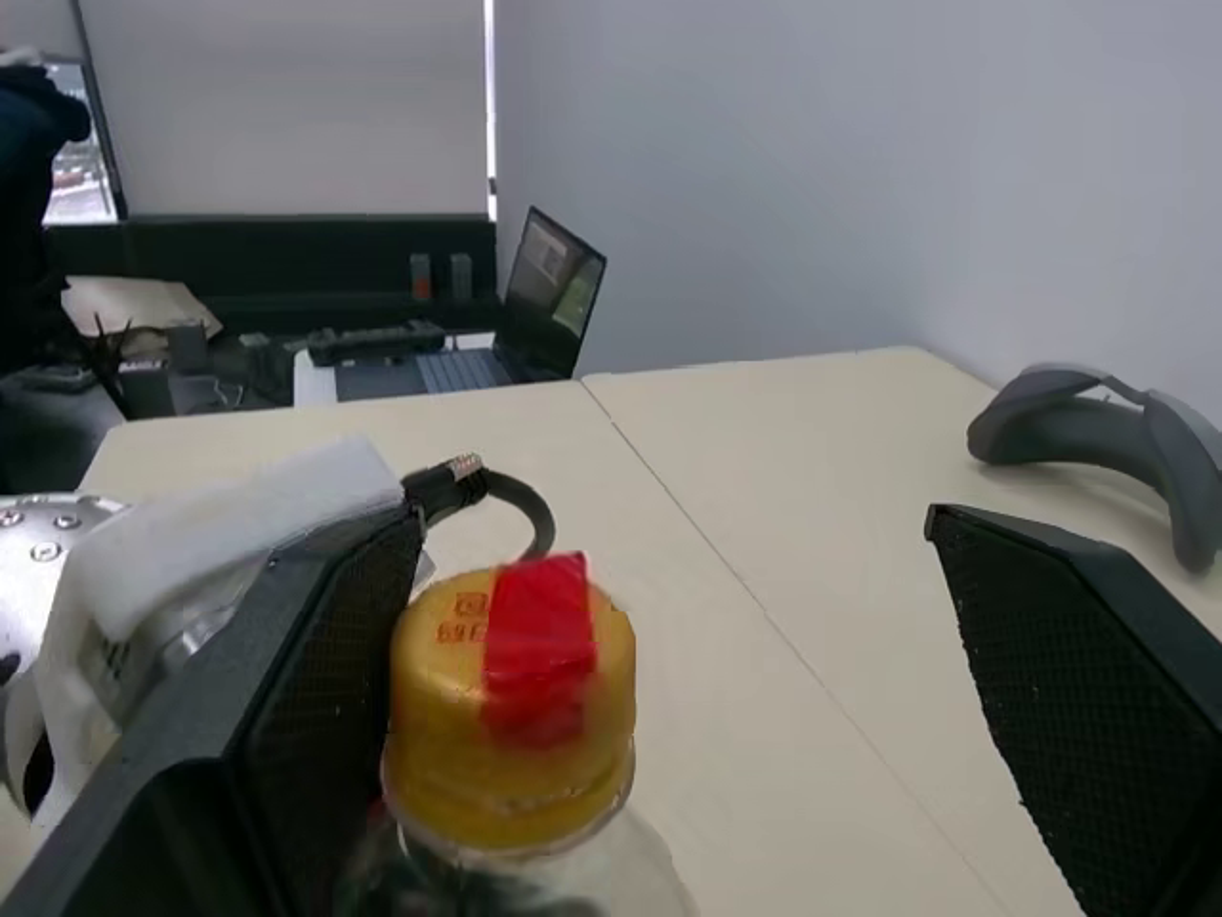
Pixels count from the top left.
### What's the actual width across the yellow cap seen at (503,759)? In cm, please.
About 2.6 cm, judging by the image.

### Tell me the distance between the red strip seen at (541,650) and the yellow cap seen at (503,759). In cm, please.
That's roughly 1.2 cm.

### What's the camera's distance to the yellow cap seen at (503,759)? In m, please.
I'd estimate 0.079 m.

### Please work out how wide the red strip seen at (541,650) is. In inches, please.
Around 0.5 in across.

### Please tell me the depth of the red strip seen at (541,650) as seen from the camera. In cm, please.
8.3 cm, roughly.

